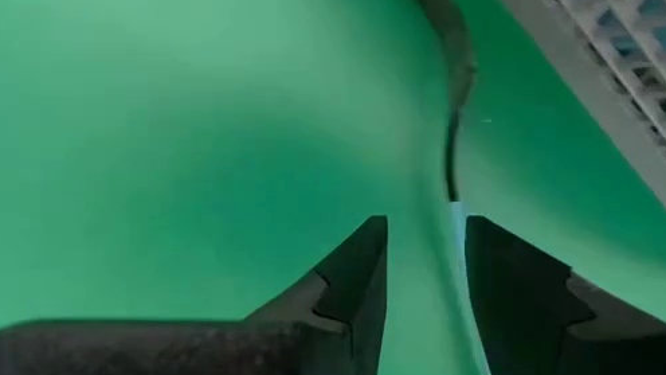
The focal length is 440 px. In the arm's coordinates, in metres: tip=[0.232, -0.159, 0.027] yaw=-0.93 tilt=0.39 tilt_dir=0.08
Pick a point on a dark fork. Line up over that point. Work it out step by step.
Dark fork: at (441, 39)
Going straight down, the gripper lands at: (399, 209)
Gap right in the image ≈ 0.013 m
Gap up in the image ≈ 0.055 m
Image right, in the arm's axes = (cos(yaw), sin(yaw)) = (cos(-0.93), sin(-0.93)) = (0.598, -0.802)
Image up, in the arm's axes = (-sin(yaw), cos(yaw)) = (0.802, 0.598)
Move = gap right × image right + gap up × image up = 0.013 × (0.598, -0.802) + 0.055 × (0.802, 0.598) = (0.052, 0.022) m
Target = tip + move = (0.232, -0.159) + (0.052, 0.022) = (0.284, -0.137) m
Distance to move = √(0.052² + 0.022²) = 0.056 m
Lined up to begin with (within 0.02 m)? 0.056 ≥ 0.02, so no
